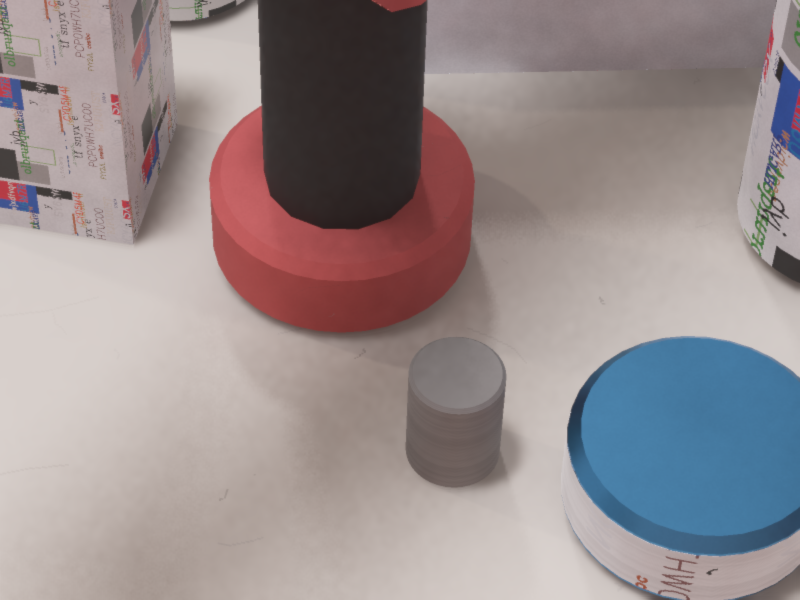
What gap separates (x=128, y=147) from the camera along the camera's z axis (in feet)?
2.570

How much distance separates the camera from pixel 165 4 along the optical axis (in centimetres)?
80.3

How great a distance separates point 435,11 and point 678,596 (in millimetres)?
247

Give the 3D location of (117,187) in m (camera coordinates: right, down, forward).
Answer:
(-0.097, -0.039, 0.793)

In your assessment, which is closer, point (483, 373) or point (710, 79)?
point (483, 373)

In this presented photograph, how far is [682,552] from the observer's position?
70.1 centimetres

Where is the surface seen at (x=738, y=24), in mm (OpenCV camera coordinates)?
(126, -103, 861)

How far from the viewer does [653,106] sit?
86.5 centimetres

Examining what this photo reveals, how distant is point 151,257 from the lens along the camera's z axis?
2.664ft

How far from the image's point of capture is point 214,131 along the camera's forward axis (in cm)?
85.2

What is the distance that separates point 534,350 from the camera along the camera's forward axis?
78.9 cm

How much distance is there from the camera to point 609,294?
80.6 centimetres

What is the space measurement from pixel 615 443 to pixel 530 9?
0.656ft

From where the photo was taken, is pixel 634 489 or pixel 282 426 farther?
pixel 282 426

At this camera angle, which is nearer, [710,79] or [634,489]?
[634,489]

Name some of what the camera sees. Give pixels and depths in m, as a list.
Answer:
- cylinder (455,411): 0.720 m

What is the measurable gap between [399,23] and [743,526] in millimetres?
186

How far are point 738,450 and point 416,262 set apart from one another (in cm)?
12.7
